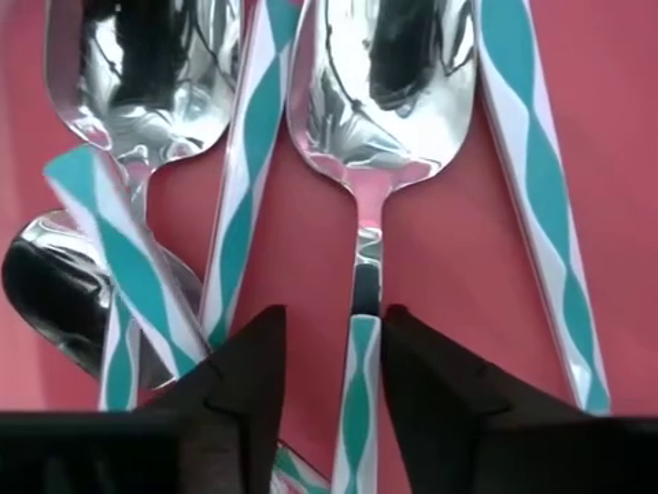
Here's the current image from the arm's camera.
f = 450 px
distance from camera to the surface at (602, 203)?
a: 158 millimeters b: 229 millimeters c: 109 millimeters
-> c: 109 millimeters
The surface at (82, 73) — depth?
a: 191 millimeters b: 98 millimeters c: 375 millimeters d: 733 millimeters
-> b: 98 millimeters
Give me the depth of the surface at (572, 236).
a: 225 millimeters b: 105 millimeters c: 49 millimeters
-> b: 105 millimeters
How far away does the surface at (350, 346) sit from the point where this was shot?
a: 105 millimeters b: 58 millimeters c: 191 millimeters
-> a: 105 millimeters
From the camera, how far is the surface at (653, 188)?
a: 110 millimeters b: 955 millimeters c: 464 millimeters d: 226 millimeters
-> a: 110 millimeters
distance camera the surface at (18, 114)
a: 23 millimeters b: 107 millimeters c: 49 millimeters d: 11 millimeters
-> b: 107 millimeters
